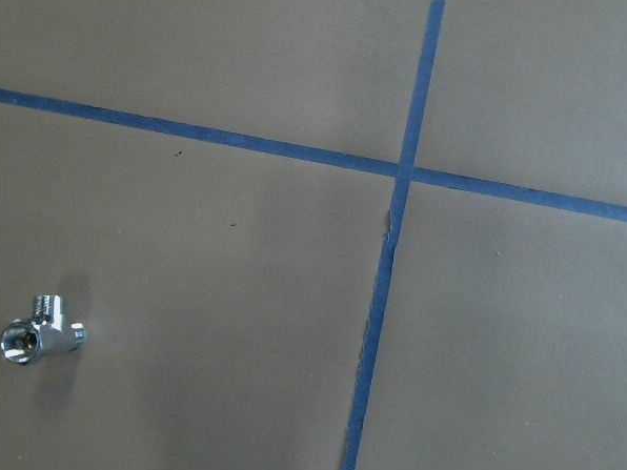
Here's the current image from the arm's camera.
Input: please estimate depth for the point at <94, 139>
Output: about 13.9 inches
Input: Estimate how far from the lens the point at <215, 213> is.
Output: about 13.5 inches
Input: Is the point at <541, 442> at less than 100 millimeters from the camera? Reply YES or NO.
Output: NO
